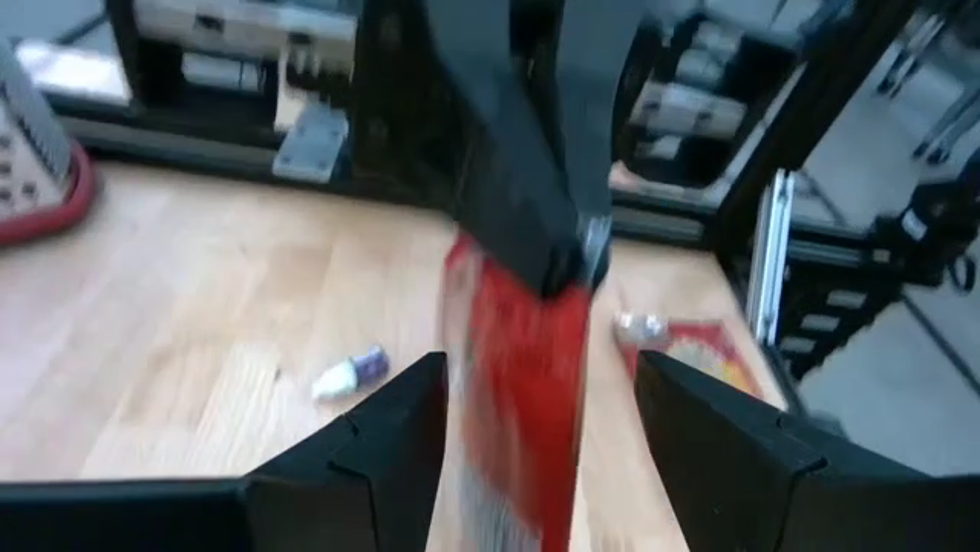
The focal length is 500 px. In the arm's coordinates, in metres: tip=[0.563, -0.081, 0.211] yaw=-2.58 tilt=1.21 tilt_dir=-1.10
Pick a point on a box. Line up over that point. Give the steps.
Box: pixel (518, 382)
Where the gripper would land: (539, 367)
Error right in the picture ≈ -0.009 m
Error up in the picture ≈ -0.016 m
Picture right, in the arm's axes = (cos(yaw), sin(yaw)) = (cos(-2.58), sin(-2.58)) = (-0.846, -0.533)
Picture up, in the arm's axes = (-sin(yaw), cos(yaw)) = (0.533, -0.846)
Move = error right * picture right + error up * picture up = -0.009 * (-0.846, -0.533) + (-0.016) * (0.533, -0.846) = (-0.001, 0.018) m
New position = tip + move = (0.563, -0.081) + (-0.001, 0.018) = (0.562, -0.063) m
Length of the move = sqrt((-0.001)^2 + 0.018^2) = 0.018 m
Lined up to begin with (within 0.02 m)? 0.018 < 0.02, so yes
